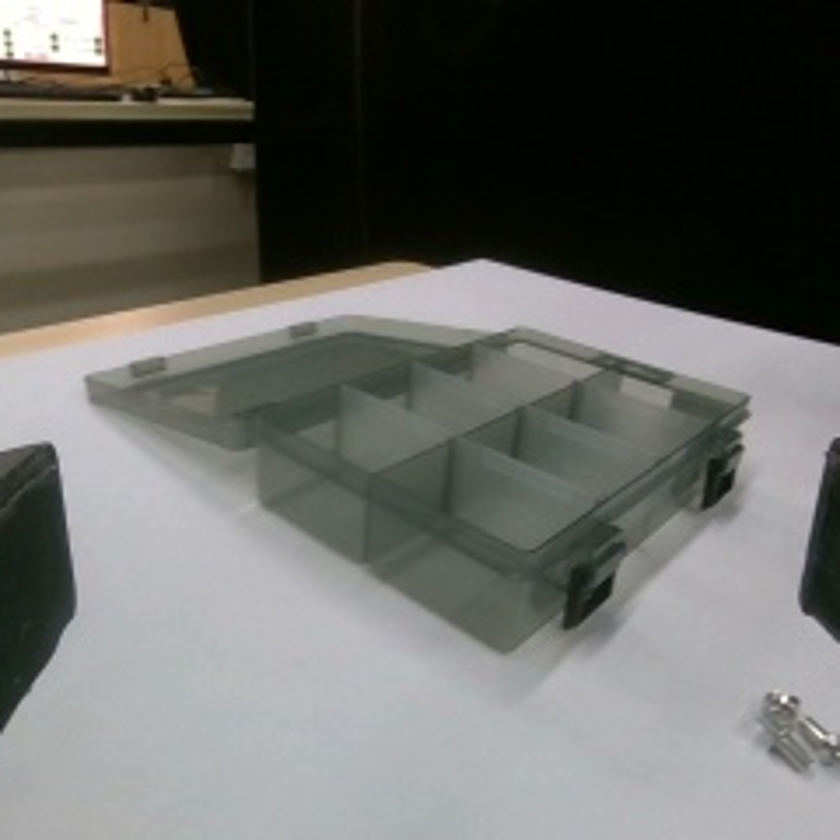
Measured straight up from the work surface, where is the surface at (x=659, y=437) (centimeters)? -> Its height is 2.8 cm.
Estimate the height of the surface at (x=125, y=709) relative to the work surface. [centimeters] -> It's 0.0 cm up.
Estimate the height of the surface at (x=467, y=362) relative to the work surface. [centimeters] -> Its height is 3.2 cm.
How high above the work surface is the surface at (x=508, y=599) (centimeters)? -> Its height is 2.3 cm.
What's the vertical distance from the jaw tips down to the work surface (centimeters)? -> I'd estimate 11.4 cm.
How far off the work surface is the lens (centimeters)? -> The camera is at 16.8 cm.
